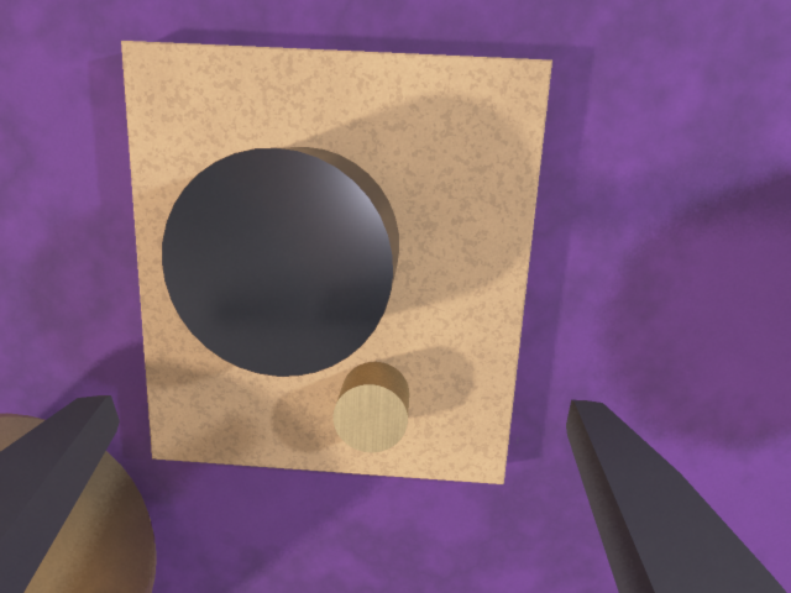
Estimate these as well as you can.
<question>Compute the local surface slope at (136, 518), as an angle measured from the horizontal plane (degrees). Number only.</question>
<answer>90</answer>
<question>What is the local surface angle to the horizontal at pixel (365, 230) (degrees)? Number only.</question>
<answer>0</answer>
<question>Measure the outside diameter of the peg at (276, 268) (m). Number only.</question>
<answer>0.049</answer>
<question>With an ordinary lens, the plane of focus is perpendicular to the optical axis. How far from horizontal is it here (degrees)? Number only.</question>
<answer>16</answer>
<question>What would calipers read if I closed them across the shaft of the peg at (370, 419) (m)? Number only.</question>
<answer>0.019</answer>
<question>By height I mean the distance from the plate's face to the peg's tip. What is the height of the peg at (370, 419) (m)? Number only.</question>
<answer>0.015</answer>
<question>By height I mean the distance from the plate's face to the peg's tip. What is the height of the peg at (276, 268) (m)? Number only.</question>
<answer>0.030</answer>
